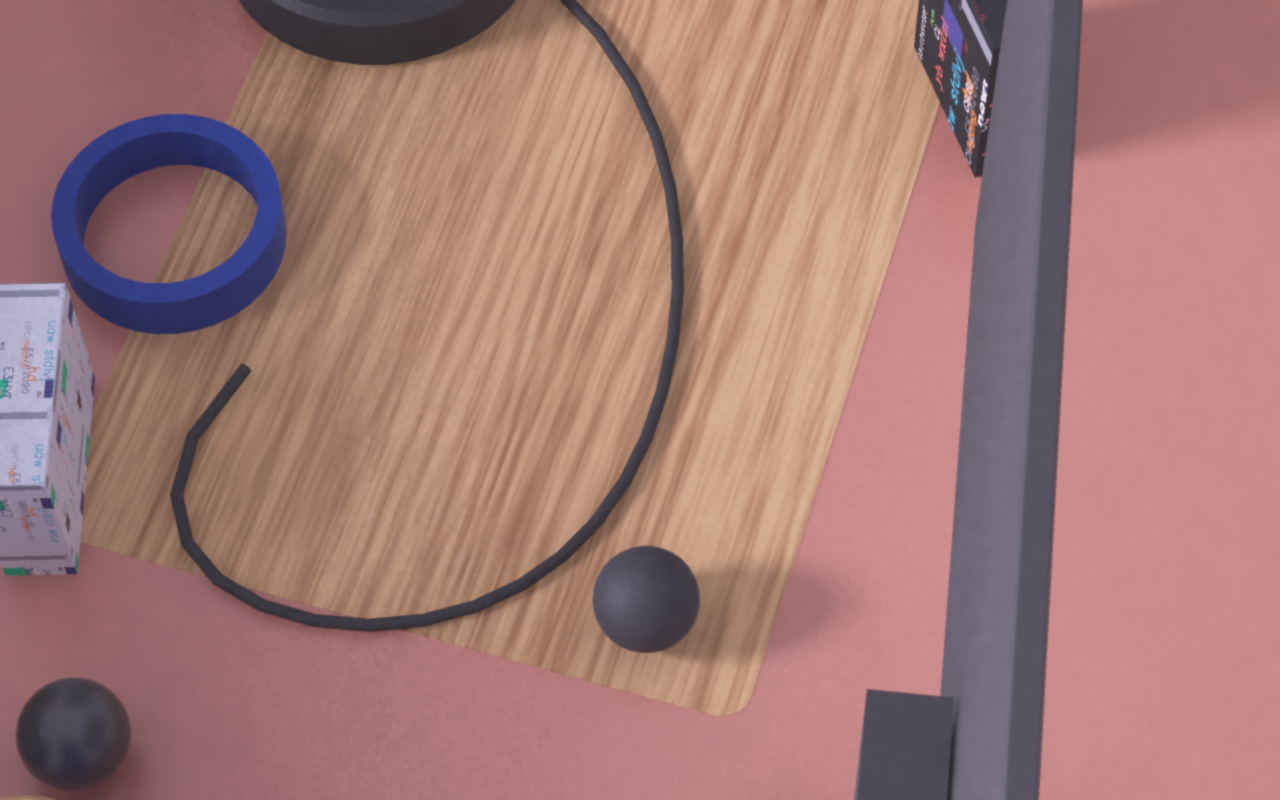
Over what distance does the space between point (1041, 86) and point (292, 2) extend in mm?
640

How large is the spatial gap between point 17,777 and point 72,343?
6.74 inches

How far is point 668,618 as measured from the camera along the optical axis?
1181 mm

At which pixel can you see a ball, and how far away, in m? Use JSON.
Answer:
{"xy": [73, 734], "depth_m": 1.150}

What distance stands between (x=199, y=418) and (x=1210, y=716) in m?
0.417

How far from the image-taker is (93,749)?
1153 millimetres

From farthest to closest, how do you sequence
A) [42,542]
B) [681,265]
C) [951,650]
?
[681,265] > [42,542] > [951,650]

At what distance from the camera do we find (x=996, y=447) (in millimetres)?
807

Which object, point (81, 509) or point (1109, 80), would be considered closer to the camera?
point (81, 509)

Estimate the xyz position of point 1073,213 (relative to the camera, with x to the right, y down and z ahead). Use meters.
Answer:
(0.182, -0.078, 1.314)

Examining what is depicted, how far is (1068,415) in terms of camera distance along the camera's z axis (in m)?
1.263

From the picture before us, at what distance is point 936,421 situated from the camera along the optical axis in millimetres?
1262

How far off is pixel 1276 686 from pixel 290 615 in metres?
0.381

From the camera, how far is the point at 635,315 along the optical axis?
4.232ft

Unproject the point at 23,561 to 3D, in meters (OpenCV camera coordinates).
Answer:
(-0.241, 0.063, 1.220)

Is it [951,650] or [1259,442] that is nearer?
[951,650]

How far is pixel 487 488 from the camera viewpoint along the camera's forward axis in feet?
4.096

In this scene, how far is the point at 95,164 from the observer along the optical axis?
1.303 m
